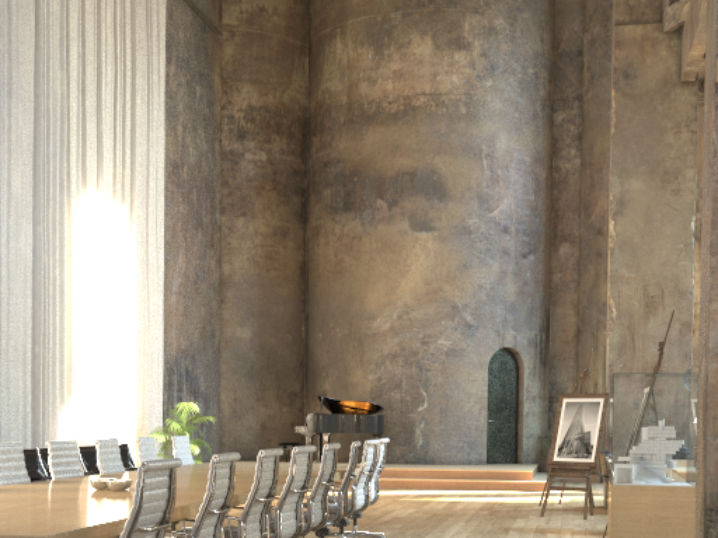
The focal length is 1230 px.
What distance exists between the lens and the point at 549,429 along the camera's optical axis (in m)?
25.2

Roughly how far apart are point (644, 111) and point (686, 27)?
1.21 m

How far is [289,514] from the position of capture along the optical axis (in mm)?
7623

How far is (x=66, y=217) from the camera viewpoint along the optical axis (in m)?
17.0

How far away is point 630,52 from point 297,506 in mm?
11259

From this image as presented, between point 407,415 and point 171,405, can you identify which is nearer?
point 171,405

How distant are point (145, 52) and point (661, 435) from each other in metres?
13.9

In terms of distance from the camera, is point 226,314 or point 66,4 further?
point 226,314

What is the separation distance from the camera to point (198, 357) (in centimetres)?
2327

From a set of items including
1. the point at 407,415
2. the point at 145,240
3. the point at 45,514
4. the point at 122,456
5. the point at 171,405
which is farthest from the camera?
the point at 407,415

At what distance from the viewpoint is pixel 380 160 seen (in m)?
24.5

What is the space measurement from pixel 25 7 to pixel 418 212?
32.8 ft

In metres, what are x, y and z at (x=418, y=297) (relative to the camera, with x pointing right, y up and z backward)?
(1.14, -0.57, -23.97)

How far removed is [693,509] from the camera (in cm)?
894

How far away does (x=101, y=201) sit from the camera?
18.1 meters

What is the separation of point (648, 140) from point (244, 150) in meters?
10.3

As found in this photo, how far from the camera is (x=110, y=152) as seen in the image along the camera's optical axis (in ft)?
61.2

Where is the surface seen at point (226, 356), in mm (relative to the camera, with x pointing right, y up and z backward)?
(-2666, -1753, -24779)

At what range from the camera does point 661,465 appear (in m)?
24.6

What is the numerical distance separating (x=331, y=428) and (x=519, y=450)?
4231mm

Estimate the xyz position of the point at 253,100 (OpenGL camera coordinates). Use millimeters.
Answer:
(-2150, 3343, -25615)

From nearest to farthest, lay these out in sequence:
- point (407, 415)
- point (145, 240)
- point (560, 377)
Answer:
point (145, 240), point (407, 415), point (560, 377)

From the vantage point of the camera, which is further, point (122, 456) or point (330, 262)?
point (330, 262)
